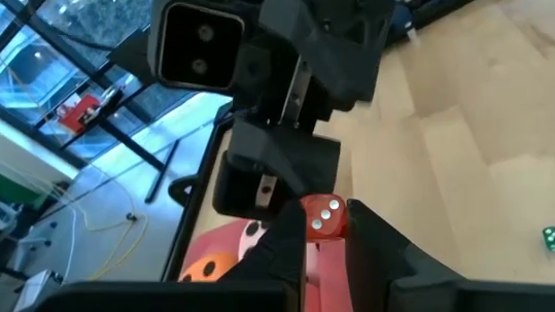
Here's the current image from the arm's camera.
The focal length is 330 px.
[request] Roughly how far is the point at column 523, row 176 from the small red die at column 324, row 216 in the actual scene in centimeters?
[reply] 27.4
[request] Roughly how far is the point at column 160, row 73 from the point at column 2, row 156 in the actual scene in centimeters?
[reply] 454.9
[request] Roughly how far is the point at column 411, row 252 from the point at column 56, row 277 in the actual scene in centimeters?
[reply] 349.9
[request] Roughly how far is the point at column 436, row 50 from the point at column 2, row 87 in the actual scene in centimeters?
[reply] 429.2
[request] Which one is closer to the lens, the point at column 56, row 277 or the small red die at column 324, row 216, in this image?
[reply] small red die at column 324, row 216
